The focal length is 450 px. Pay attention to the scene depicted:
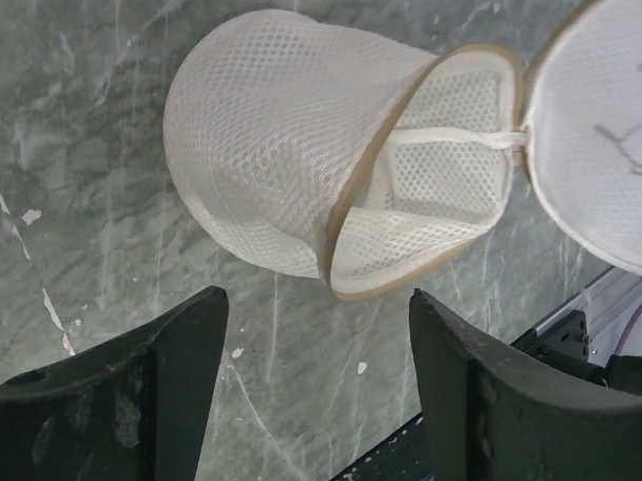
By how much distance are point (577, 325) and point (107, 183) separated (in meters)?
0.50

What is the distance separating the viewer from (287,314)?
31.5 centimetres

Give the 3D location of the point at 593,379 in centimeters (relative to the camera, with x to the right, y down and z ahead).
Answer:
(25.4, 13.0, 41.0)

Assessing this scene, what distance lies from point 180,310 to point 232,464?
22.8 centimetres

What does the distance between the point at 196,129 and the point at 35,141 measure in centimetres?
8.3

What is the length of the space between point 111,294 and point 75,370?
0.19m

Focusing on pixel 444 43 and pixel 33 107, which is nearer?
pixel 33 107

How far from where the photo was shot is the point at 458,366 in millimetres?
88

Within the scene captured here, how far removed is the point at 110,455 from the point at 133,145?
0.696 ft

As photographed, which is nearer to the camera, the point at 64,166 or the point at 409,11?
the point at 64,166

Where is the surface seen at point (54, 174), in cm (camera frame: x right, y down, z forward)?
(-13.7, -3.4, 23.5)

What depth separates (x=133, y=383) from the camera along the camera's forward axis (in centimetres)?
8.1

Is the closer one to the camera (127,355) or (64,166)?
(127,355)

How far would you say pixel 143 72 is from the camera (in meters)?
0.25

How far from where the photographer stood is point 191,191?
24.4cm

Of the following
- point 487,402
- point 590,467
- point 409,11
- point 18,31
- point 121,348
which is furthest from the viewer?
point 409,11

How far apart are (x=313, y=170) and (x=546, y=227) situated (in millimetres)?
378

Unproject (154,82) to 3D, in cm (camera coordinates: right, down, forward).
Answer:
(-9.3, -8.9, 25.6)

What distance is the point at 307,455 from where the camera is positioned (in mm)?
335

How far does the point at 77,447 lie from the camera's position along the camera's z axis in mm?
64

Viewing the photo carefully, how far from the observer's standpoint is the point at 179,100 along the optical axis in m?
0.24

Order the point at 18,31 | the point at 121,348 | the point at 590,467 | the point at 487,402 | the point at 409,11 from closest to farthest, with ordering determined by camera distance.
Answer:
the point at 590,467 → the point at 487,402 → the point at 121,348 → the point at 18,31 → the point at 409,11

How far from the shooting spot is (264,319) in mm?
306
